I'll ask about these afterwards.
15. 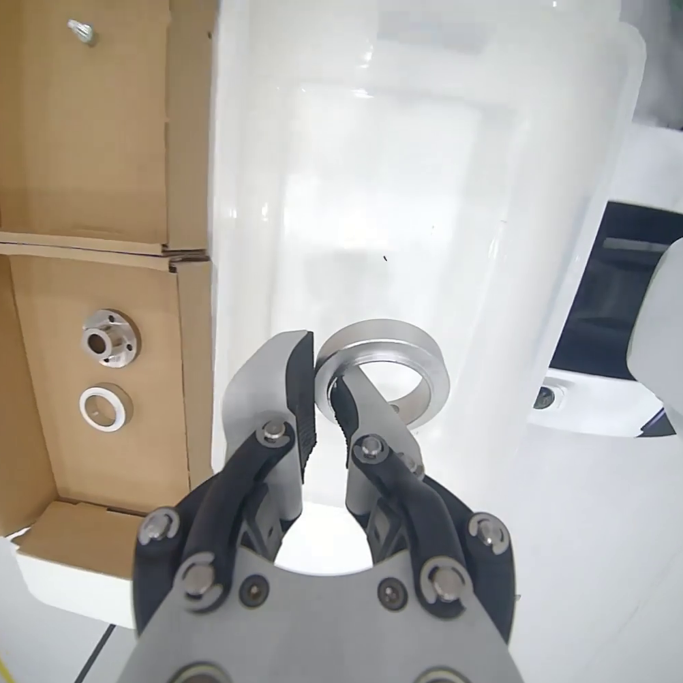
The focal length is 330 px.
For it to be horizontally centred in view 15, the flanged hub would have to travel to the right.
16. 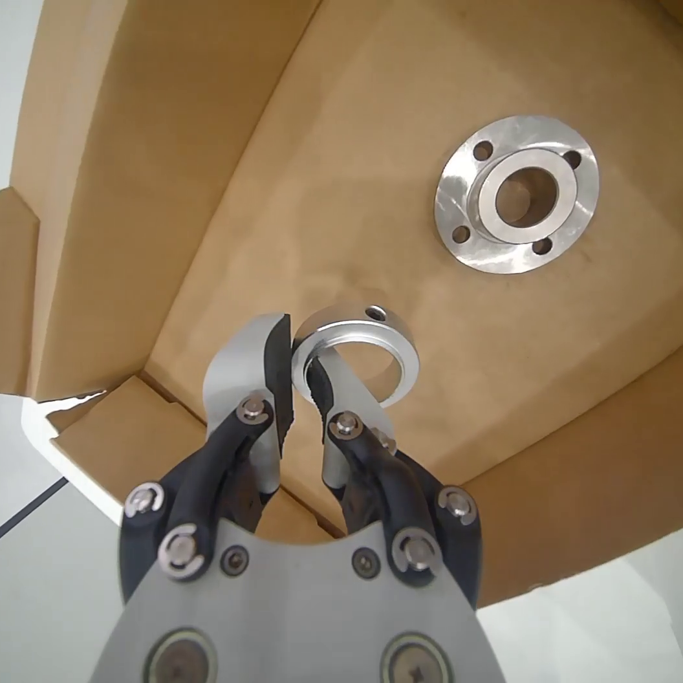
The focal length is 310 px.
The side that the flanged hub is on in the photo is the right.
